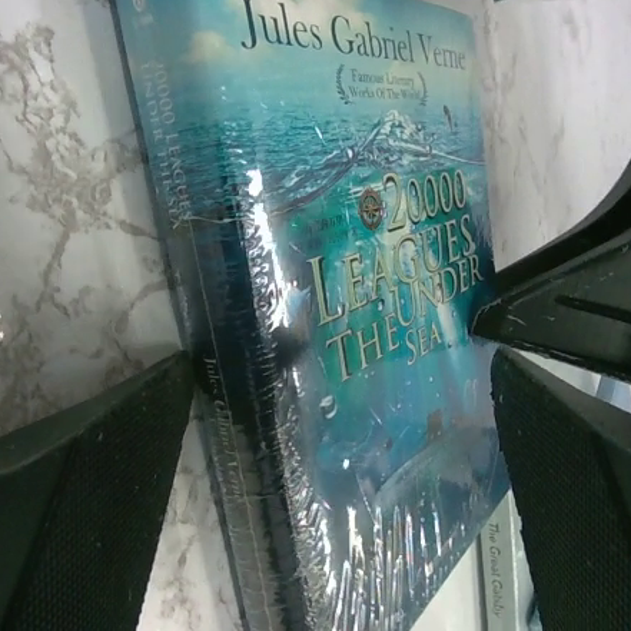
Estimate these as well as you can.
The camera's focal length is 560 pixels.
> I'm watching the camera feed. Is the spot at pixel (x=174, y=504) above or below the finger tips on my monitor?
The spot at pixel (x=174, y=504) appears below the finger tips in the photo.
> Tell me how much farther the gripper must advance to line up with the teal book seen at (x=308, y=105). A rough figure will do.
Around 5 cm forward.
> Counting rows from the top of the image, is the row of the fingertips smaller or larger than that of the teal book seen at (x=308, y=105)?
The row number is larger for the fingertips.
